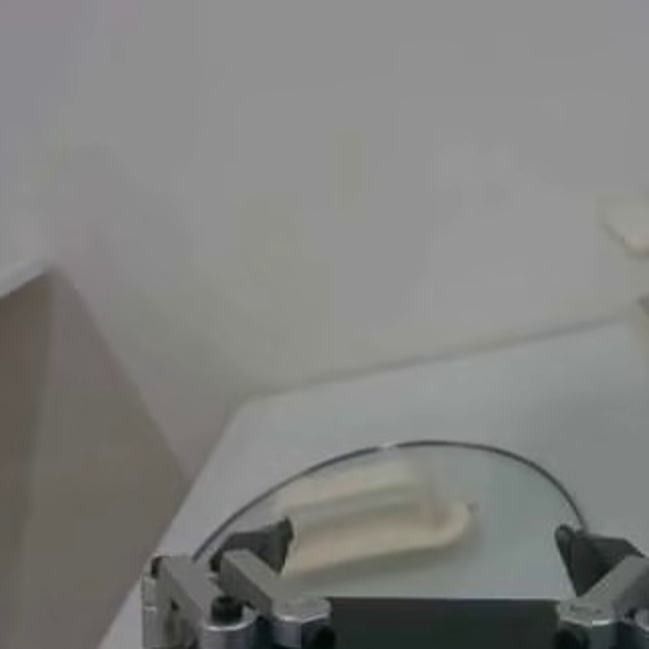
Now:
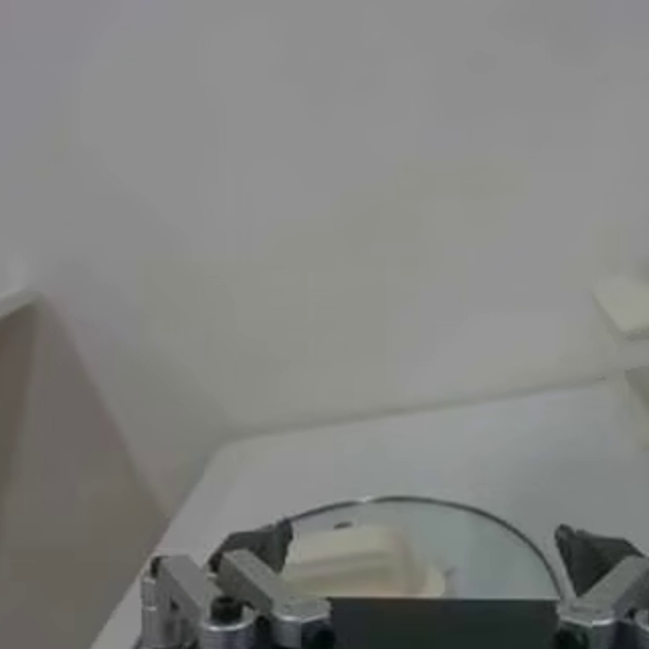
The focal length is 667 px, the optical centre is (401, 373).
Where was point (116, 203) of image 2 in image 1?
[124, 167]
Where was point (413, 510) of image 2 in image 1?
[433, 453]
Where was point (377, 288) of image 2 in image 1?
[386, 240]
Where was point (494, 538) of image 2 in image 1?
[513, 474]
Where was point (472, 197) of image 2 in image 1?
[477, 144]
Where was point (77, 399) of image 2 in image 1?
[97, 366]
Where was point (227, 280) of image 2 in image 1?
[238, 239]
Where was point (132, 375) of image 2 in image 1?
[149, 339]
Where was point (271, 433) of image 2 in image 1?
[289, 391]
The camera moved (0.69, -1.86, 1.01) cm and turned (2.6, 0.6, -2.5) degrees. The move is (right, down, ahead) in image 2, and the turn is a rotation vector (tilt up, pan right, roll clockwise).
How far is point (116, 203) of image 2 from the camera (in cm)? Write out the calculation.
In image 1: (124, 167)
Lens distortion: small
With the camera's turn undone = (124, 167) rotated by (-2.6, -0.6, 2.5) degrees = (128, 187)
Shift in y = 187 - 203 = -16 px
Pixels from centre = 187 - 373 = -186 px
Depth = (focal length * move down - pixels from centre * move ahead) / shift = (667 * (-1.86) - (-186) * 1.01) / (-16) = (-1240.62 - (-187.86)) / (-16) = -1052.76 / (-16) = 65.8 cm
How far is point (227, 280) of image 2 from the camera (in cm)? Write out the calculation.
In image 1: (238, 239)
Lens distortion: small
With the camera's turn undone = (238, 239) rotated by (-2.6, -0.6, 2.5) degrees = (237, 263)
Shift in y = 263 - 280 = -17 px
Pixels from centre = 263 - 373 = -110 px
Depth = (focal length * move down - pixels from centre * move ahead) / shift = (667 * (-1.86) - (-110) * 1.01) / (-17) = (-1240.62 - (-111.1)) / (-17) = -1129.52 / (-17) = 66.4 cm
